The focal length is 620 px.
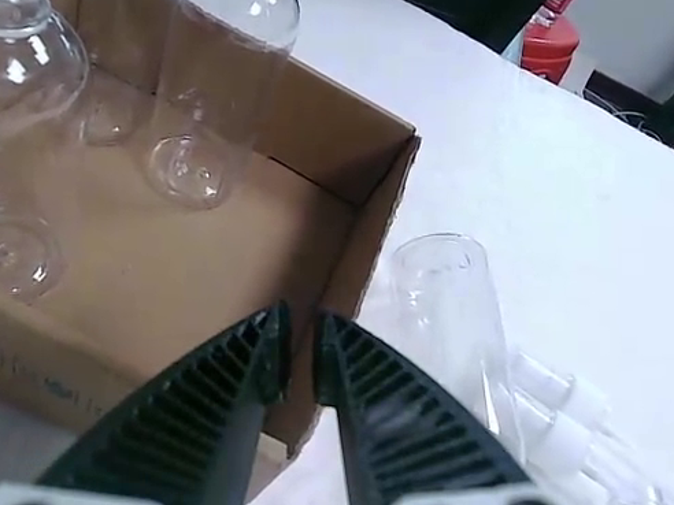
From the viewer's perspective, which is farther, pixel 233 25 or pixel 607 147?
pixel 607 147

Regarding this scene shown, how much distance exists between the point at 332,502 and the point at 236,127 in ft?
0.44

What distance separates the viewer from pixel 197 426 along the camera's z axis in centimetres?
9.8

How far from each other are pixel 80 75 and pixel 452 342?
6.59 inches

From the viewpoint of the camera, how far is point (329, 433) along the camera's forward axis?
220mm

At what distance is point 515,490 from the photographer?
0.266ft

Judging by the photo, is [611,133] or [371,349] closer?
[371,349]

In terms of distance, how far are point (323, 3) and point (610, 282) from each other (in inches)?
9.34

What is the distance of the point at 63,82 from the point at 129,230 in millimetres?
91

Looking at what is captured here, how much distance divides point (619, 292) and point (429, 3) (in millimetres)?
379

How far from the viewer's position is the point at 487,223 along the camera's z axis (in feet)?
1.05

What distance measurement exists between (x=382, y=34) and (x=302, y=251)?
0.650ft

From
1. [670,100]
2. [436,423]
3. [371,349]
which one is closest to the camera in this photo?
[436,423]

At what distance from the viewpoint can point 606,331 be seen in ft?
1.01

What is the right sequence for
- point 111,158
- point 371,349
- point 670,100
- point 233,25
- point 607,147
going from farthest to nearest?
point 670,100 > point 607,147 > point 111,158 > point 233,25 > point 371,349

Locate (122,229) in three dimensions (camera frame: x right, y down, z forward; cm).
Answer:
(-7.9, -0.9, 22.8)

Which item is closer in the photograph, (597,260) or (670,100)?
(597,260)

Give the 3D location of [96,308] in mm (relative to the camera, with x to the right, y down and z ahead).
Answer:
(-81, 19, 207)

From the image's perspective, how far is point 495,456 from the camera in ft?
0.29

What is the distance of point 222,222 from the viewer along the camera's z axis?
24.7 centimetres

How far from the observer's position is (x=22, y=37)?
0.427ft

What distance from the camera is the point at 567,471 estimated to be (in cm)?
23.5

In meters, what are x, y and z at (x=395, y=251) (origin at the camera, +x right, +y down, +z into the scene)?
(0.026, -0.001, 0.271)
